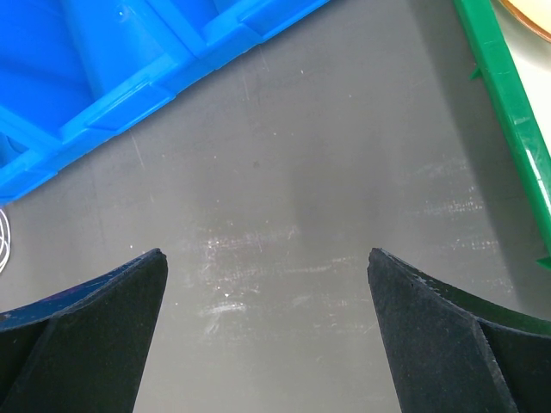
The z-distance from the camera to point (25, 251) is 38.4cm.
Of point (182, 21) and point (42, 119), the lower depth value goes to point (182, 21).
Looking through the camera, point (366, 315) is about 25.7cm away.
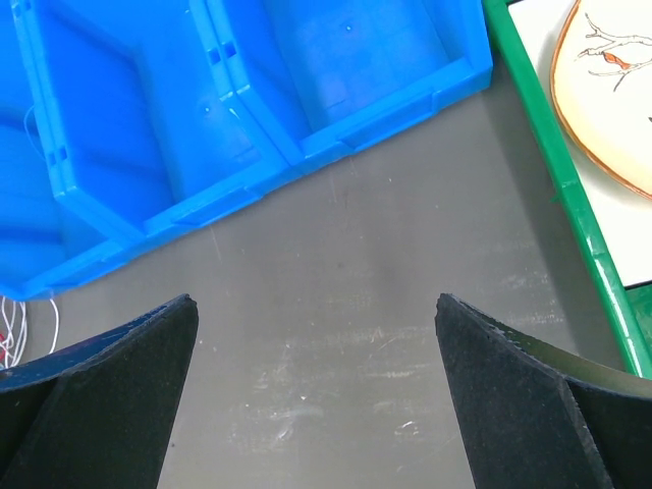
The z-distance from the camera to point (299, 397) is 34.0cm.
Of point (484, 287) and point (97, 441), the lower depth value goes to point (97, 441).
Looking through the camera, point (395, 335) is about 31.8cm away.
